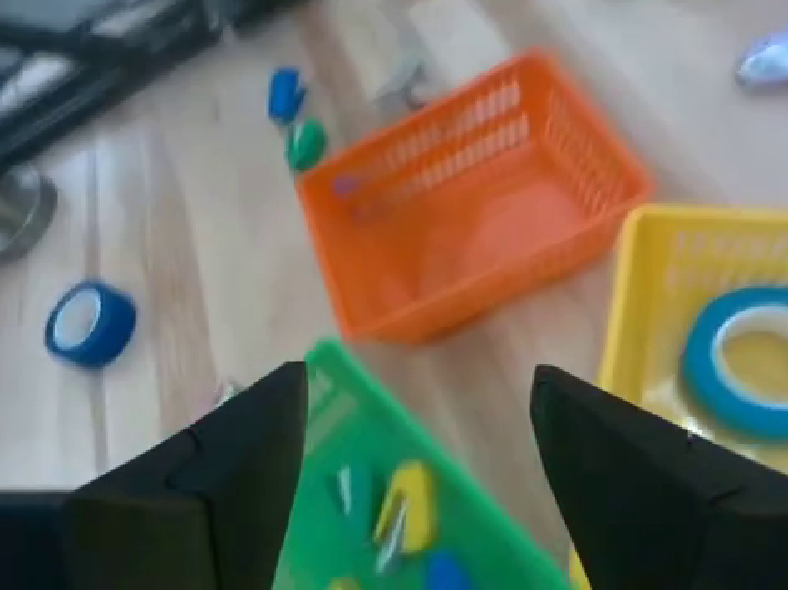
Measure how far the yellow bin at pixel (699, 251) is from the gripper's fingertips.
I estimate 18.1 centimeters.

